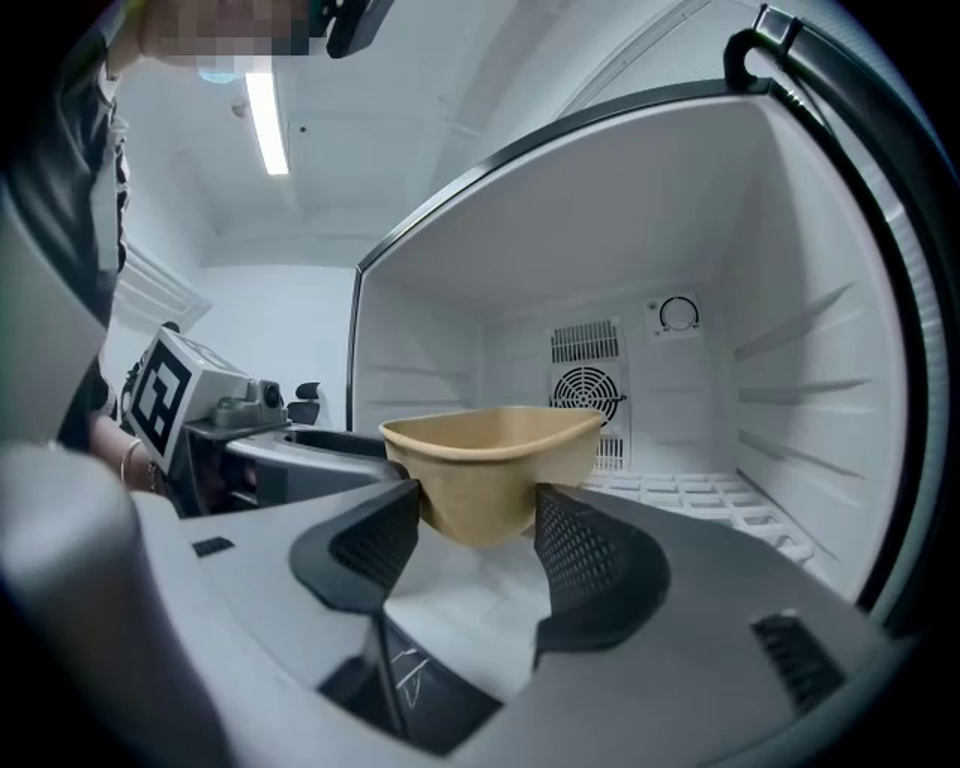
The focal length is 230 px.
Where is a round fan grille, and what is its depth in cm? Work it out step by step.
Pixel: (581, 387)
Endpoints: (558, 382), (618, 401)
Size in pixels = sqrt((618 - 558)**2 + (401 - 382)**2) = 63 px
Actual size ~ 8.0 cm
Depth = focal length * actual size / size in pixels = 230 * 8.0 / 63 = 29.2 cm
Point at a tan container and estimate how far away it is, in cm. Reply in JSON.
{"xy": [477, 465], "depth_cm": 8.5}
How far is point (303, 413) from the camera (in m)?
1.79
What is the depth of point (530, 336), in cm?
33.3
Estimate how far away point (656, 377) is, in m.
0.23
